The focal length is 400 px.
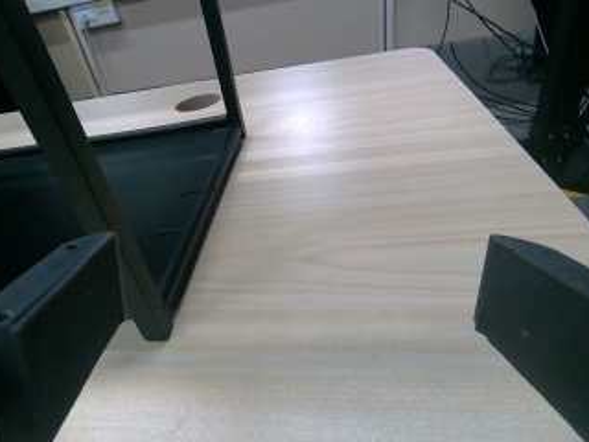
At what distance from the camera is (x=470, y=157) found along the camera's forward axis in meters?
0.142

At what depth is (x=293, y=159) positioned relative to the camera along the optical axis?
157 mm

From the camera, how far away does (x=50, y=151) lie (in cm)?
5.9

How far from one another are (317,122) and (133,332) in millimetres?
129

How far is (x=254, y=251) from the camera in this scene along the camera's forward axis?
111 millimetres

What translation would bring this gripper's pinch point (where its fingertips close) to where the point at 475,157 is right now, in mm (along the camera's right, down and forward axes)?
(62, -28, 29)

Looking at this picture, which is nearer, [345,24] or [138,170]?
[138,170]

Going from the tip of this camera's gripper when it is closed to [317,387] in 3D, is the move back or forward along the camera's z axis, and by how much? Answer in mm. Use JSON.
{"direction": "back", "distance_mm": 37}

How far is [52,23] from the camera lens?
84.9 centimetres

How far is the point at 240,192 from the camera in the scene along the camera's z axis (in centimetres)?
14.1

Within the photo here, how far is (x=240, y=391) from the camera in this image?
76 mm

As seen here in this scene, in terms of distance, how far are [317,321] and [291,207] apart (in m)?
0.048

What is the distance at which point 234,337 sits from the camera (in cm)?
8.7

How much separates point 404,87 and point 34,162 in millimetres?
192

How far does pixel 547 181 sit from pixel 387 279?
2.54 inches

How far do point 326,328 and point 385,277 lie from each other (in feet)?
0.069

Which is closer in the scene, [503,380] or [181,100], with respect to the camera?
[503,380]

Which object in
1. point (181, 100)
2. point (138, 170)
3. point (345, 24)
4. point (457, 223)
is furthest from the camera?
point (345, 24)

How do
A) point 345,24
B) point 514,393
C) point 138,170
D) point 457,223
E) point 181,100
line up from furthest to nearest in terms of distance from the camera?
point 345,24 → point 181,100 → point 138,170 → point 457,223 → point 514,393

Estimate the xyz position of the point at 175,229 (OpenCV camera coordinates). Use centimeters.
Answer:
(-3.8, 0.3, 12.4)

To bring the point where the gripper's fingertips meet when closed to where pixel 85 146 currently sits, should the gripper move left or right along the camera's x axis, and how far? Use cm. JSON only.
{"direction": "left", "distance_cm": 3.3}

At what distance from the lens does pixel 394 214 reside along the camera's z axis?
119 mm

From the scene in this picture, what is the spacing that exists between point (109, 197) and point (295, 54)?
91.7 cm

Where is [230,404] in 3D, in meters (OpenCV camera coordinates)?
(-0.012, 0.034, 0.074)

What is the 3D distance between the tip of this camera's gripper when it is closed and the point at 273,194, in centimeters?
2.9

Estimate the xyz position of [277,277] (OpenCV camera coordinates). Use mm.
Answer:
(-5, 14, 101)

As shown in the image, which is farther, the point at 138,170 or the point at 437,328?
the point at 138,170
